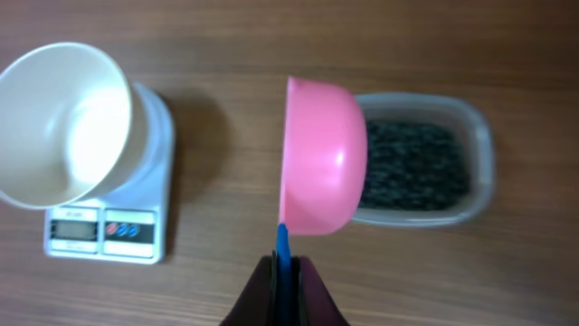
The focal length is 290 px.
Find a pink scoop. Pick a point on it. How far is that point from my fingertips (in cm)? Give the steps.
Where the fingertips would meet: pixel (285, 270), depth ≈ 9.5 cm
Pink scoop: pixel (324, 140), depth ≈ 10.6 cm
Ahead = object depth − fingertip depth = 10.6 − 9.5 = 1.1 cm
Right of the fingertips ≈ 1.4 cm
Down from the fingertips ≈ -4.3 cm
Distance = √(ahead² + right² + down²) = √(1.1² + 1.4² + (-4.3)²) = 4.7 cm
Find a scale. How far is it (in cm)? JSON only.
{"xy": [109, 227], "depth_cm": 34.7}
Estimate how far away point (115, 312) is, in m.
0.352
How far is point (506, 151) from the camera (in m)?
0.325
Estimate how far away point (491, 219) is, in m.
0.316
